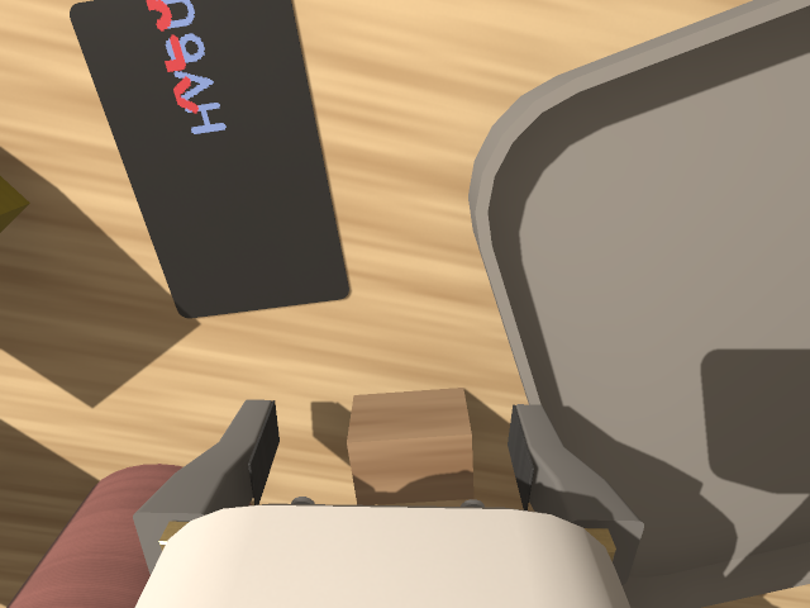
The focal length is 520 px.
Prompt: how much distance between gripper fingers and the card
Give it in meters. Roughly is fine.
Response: 0.09

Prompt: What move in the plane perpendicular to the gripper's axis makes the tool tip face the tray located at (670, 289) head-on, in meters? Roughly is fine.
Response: 0.08 to the right, then 0.04 up

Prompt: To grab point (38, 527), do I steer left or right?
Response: left

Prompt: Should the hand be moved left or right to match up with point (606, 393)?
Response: right

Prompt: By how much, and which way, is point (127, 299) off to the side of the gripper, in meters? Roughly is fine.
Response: 0.08 to the left

